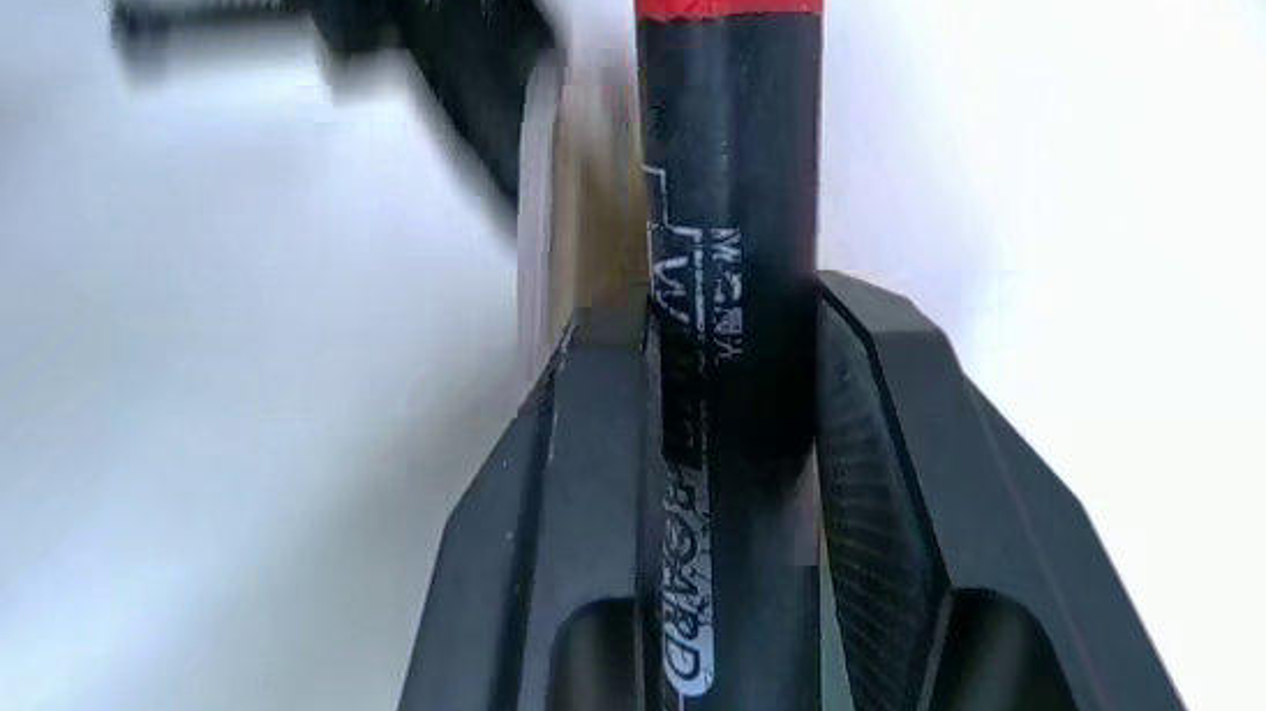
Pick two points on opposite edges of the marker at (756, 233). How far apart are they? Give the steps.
Physical size ≈ 1.6 cm
Opposite edges: (650, 233), (816, 233)
Size in the image = 816 - 650 = 166 px
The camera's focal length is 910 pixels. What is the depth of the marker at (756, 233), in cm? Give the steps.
Depth = focal length * physical size / size in the image = 910 * 1.6 / 166 = 8.8 cm
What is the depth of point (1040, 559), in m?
0.061
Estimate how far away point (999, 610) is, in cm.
5.9
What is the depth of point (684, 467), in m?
0.091
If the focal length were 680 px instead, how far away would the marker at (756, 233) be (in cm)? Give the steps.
Depth = focal length * physical size / size in the image = 680 * 1.6 / 166 = 6.6 cm
